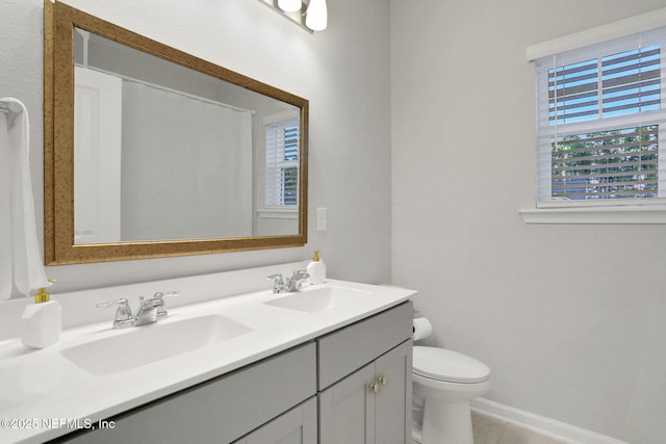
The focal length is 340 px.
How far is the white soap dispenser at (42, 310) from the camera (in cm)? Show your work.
Endpoints: (48, 280), (48, 346)
Real size ≈ 15.6 cm
Size in the image = 346 - 280 = 66 px
Distance = focal length · real size / size in the image = 340 · 15.6 / 66 = 80.4 cm
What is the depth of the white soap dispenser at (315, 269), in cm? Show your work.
Endpoints: (314, 250), (321, 283)
Real size ≈ 16.2 cm
Size in the image = √((321 - 314)² + (283 - 250)²) = 34 px
Distance = focal length · real size / size in the image = 340 · 16.2 / 34 = 162.0 cm
